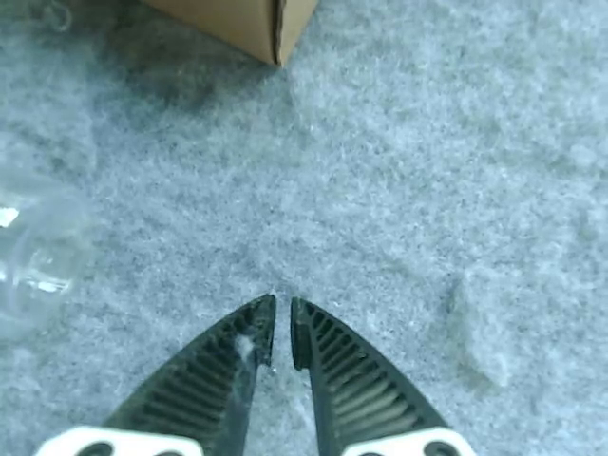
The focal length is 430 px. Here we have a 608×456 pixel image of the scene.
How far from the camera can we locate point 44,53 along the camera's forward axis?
13.9cm

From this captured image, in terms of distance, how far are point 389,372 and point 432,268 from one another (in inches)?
2.02

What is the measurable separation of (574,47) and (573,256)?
0.074 metres

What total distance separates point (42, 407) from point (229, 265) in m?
0.068

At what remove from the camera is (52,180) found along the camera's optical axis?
134 millimetres

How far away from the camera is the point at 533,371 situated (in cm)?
13.5

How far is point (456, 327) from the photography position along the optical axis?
0.444 ft

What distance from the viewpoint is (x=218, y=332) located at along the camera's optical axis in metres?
0.106

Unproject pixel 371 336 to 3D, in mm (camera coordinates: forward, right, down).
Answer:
(134, 18, 34)

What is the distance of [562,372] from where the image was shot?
13.5 cm

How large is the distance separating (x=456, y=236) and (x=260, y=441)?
0.288 ft

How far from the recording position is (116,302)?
13.1cm

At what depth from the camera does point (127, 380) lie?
0.128 m

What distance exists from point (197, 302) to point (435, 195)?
83 mm

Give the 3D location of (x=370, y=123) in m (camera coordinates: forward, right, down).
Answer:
(0.142, 0.018, -0.035)

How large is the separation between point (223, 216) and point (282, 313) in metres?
0.036

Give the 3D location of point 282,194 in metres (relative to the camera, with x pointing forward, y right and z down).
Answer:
(0.138, -0.011, -0.011)

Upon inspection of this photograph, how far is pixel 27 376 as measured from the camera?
4.99 inches
